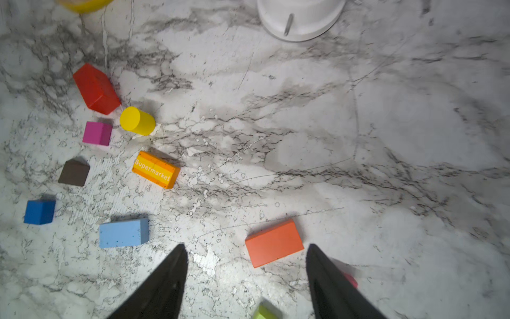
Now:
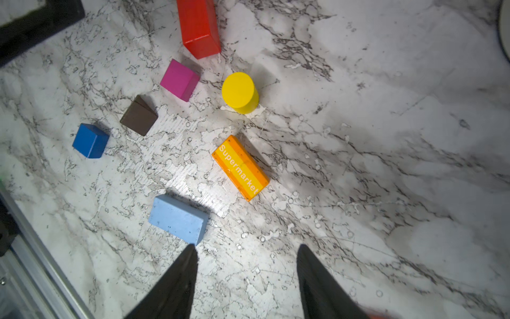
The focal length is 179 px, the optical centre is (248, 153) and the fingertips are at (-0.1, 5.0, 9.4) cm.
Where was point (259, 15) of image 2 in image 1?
[138, 72]
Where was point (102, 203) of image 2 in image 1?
[61, 260]
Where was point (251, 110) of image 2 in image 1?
[152, 129]
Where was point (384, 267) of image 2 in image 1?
[272, 184]
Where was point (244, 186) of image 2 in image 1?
[160, 179]
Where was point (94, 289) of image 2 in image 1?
out of view
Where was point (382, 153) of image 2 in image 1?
[239, 114]
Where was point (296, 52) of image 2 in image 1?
[167, 82]
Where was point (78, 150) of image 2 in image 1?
[30, 223]
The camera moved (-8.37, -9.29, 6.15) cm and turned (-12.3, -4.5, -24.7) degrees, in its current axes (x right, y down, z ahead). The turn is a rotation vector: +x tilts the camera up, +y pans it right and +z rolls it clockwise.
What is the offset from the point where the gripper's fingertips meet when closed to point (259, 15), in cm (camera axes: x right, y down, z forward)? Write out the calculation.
Same point in image 1: (138, 72)
Lens distortion: small
Corrected for the turn = (138, 72) rotated by (12.3, 4.5, 24.7) degrees = (197, -18)
Parallax in x = 197 - 259 = -62 px
Pixels from centre = 197 - 248 = -51 px
Depth = (focal length * move right - pixels from centre * move ahead) / parallax = (179 * (-8.37) - (-51) * 6.15) / (-62) = (-1498.23 - (-313.65)) / (-62) = -1184.58 / (-62) = 19.1 cm
Right of the camera ≈ 1.2 cm
Down from the camera ≈ -13.8 cm
Offset = (right, down, depth) - fingertips = (1.2, -13.8, 19.1) - (-0.1, 5.0, 9.4) = (1.3, -18.8, 9.7) cm
Between the fingers? no
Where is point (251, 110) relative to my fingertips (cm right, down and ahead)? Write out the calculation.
Same point in image 1: (152, 129)
Lens distortion: small
Corrected for the turn = (152, 129) rotated by (12.3, 4.5, 24.7) degrees = (190, 53)
Parallax in x = 190 - 251 = -61 px
Pixels from centre = 190 - 248 = -58 px
Depth = (focal length * move right - pixels from centre * move ahead) / parallax = (179 * (-8.37) - (-58) * 6.15) / (-61) = (-1498.23 - (-356.7)) / (-61) = -1141.53 / (-61) = 18.7 cm
Right of the camera ≈ 0.3 cm
Down from the camera ≈ -4.3 cm
Offset = (right, down, depth) - fingertips = (0.3, -4.3, 18.7) - (-0.1, 5.0, 9.4) = (0.4, -9.3, 9.3) cm
Between the fingers? no
